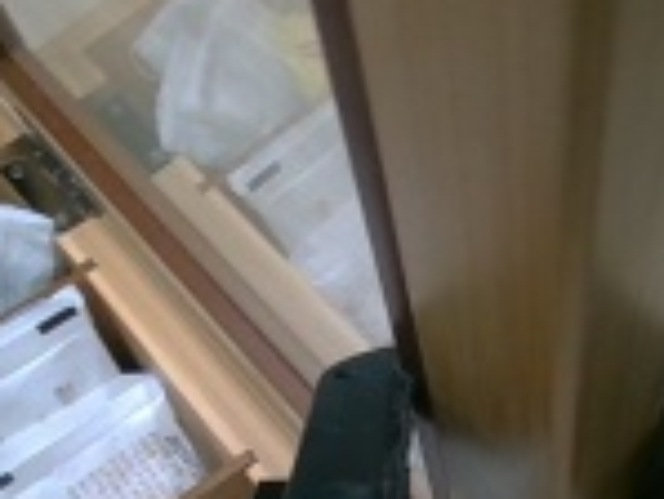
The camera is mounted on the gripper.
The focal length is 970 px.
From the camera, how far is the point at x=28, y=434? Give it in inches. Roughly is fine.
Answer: 9 in
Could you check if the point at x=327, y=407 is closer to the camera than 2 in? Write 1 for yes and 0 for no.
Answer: 0
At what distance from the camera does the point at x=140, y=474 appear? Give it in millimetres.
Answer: 230 mm
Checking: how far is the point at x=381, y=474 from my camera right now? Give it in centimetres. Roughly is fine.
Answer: 8 cm
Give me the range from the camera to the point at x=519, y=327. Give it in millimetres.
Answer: 66 mm
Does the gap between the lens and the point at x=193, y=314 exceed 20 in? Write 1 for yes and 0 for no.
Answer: 0
